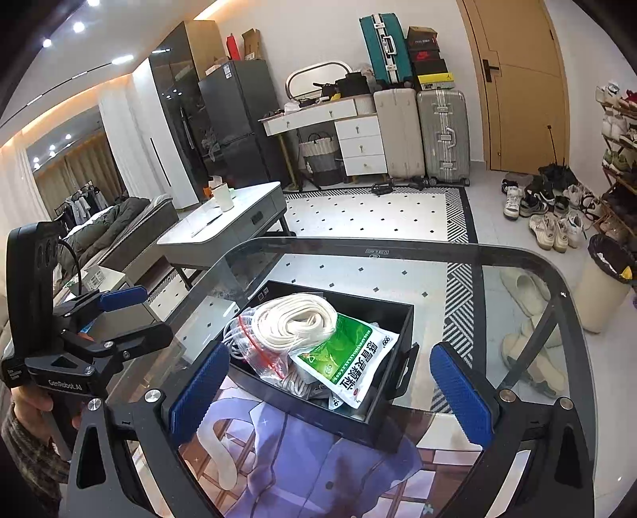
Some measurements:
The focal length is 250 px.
<question>Depth comparison between the point at (464, 410) and the point at (427, 284): which is farther? Tell me briefly.</question>
<answer>The point at (427, 284) lies farther out.</answer>
<question>Which is further off, the point at (374, 79) or the point at (337, 425)? Tell me briefly.</question>
<answer>the point at (374, 79)</answer>
<question>So how far away from us is the point at (366, 194) in this picture? [cm] Roughly is fine. Tell me briefly.</question>
<answer>I'd say 173 cm.</answer>
<question>For this image, determine the depth of the point at (387, 316). [cm] Roughly is fine. Tell me briefly.</question>
<answer>I'd estimate 23 cm.</answer>
<question>Range to the point at (375, 364)? [cm] Roughly is fine. Tell me briefly.</question>
<answer>Estimated at 20 cm.</answer>
